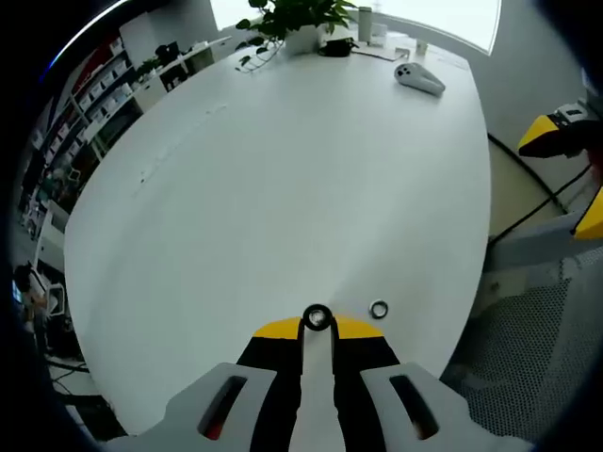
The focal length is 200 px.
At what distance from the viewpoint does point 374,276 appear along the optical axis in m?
0.197

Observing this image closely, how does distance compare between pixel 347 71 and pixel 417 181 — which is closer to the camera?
pixel 417 181

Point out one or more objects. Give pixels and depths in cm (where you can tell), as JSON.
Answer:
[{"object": "plant", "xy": [297, 20]}, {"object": "washer", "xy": [379, 308], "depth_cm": 18.3}, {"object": "white desk", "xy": [283, 169], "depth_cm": 26.7}, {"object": "stud", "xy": [317, 318], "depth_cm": 12.7}]

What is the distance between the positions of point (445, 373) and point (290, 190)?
29.1 centimetres

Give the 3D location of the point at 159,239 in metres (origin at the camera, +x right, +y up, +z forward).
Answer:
(-0.235, -0.014, 0.240)

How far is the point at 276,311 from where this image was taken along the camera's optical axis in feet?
0.625

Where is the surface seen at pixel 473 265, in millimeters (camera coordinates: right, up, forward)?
(197, -42, 186)

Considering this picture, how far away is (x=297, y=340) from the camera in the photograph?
0.268 feet

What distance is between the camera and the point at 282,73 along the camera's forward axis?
0.438m

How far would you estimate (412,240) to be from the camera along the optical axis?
209mm

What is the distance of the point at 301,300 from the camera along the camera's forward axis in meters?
0.193

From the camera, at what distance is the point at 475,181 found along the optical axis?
23.6cm

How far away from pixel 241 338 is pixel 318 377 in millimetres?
89

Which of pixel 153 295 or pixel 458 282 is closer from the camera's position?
pixel 458 282

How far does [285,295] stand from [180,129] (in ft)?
1.553

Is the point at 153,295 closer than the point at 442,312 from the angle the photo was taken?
No

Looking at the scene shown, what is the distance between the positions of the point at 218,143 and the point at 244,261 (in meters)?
0.239

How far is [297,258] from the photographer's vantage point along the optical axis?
213 mm
